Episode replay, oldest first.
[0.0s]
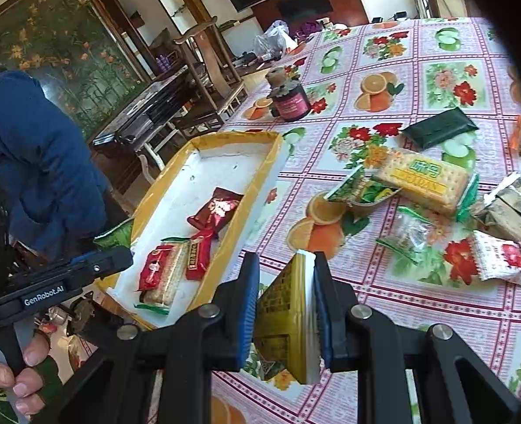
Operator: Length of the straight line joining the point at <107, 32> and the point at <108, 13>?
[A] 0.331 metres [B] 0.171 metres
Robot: [A] 0.331 metres
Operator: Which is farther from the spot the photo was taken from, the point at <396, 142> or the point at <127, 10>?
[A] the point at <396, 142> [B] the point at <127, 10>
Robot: [B] the point at <127, 10>
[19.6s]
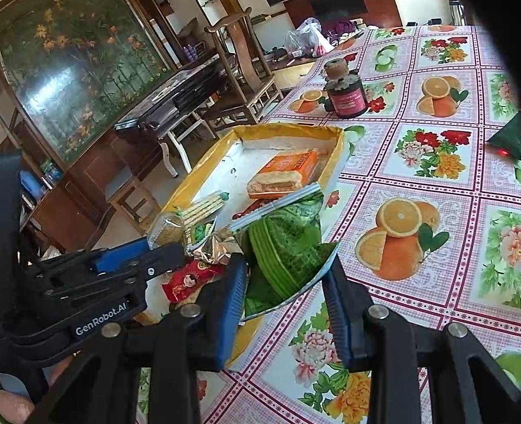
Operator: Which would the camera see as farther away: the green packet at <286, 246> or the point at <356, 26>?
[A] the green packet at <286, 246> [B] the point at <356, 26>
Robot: [B] the point at <356, 26>
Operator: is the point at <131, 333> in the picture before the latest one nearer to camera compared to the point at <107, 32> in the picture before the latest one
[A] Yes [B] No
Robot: [A] Yes
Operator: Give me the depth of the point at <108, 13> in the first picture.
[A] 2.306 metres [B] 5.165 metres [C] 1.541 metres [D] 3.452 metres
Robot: [A] 2.306 metres
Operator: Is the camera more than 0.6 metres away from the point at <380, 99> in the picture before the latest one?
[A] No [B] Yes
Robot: [A] No
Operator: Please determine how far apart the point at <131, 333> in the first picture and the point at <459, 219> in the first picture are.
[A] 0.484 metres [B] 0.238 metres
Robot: [B] 0.238 metres
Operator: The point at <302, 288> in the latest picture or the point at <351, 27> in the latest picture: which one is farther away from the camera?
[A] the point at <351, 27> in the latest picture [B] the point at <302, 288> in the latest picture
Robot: [A] the point at <351, 27> in the latest picture
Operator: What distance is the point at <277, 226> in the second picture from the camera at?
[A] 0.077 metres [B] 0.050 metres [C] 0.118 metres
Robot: [C] 0.118 metres
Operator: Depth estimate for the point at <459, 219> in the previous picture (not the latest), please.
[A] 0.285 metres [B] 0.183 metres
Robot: [B] 0.183 metres
